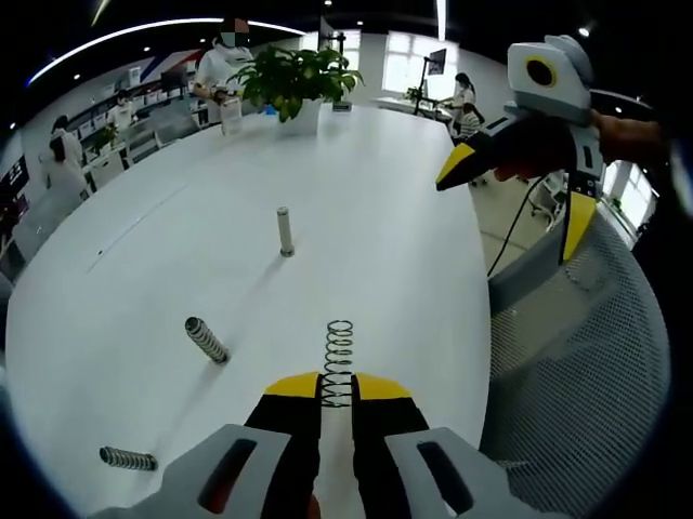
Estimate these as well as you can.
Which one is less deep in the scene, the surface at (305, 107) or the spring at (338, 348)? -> The spring at (338, 348).
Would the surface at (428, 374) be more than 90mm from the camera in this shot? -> Yep.
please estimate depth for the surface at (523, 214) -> 211.5cm.
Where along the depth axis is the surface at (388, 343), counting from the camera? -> 18.8cm.
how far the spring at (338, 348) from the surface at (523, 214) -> 307.4cm.
